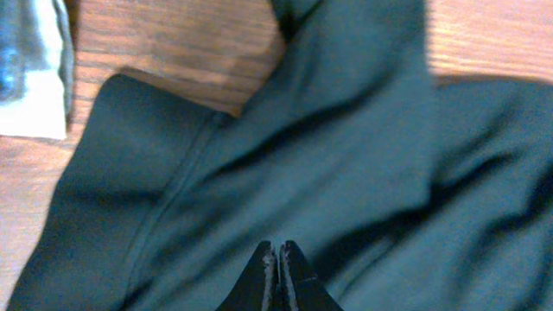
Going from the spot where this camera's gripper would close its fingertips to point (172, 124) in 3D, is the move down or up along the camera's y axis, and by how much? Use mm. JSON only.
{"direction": "up", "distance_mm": 54}

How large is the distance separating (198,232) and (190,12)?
0.478 feet

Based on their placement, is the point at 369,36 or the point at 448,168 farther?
the point at 448,168

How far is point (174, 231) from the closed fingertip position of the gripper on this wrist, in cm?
11.1

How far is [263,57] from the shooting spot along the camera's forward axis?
199 mm

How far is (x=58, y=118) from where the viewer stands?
0.16 meters

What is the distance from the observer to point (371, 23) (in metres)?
0.22

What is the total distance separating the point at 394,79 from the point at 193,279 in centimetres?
20.6

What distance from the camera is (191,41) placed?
0.609 feet

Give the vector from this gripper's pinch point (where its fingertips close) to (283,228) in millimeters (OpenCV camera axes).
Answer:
(5, 21, 116)

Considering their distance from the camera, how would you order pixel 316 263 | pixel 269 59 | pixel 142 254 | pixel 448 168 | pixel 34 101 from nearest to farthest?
pixel 34 101, pixel 142 254, pixel 269 59, pixel 316 263, pixel 448 168

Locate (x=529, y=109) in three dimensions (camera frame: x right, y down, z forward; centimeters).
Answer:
(23.7, -4.4, 26.3)

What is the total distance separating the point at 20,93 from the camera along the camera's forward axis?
14.5cm

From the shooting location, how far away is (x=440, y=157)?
24.5 centimetres

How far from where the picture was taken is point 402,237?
0.23m

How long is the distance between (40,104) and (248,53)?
0.13 m

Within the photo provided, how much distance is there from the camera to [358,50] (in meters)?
0.22

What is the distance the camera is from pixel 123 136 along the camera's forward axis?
172 mm

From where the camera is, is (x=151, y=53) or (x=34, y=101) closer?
(x=34, y=101)

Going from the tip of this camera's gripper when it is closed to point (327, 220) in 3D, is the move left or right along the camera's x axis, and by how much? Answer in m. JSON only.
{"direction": "right", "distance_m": 0.039}

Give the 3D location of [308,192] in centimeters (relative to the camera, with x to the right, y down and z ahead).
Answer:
(2.3, 2.7, 21.4)

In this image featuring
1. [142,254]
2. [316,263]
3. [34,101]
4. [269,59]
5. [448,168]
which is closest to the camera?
[34,101]

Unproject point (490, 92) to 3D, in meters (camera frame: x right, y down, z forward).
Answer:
(0.189, -0.056, 0.248)

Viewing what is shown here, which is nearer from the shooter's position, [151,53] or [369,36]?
[151,53]

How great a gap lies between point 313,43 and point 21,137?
0.641 feet

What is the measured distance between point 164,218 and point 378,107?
0.17m

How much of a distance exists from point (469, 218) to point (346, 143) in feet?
0.48
